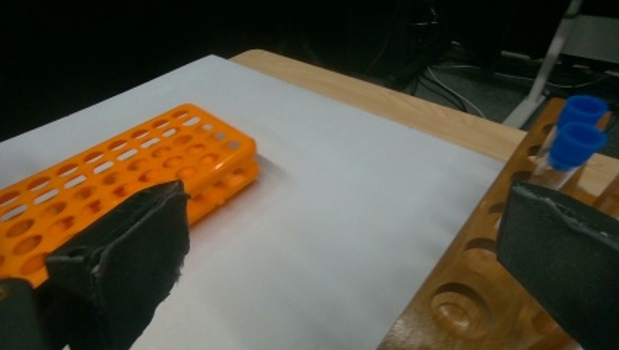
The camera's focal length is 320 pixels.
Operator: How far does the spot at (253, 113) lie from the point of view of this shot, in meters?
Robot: 0.415 meters
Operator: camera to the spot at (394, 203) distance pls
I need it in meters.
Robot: 0.281 meters
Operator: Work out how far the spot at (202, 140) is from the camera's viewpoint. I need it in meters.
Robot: 0.293 meters
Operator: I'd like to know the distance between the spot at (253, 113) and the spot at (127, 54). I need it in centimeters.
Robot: 79.0 centimeters
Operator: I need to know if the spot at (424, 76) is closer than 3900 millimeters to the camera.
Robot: Yes
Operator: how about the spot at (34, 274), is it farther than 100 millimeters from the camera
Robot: Yes
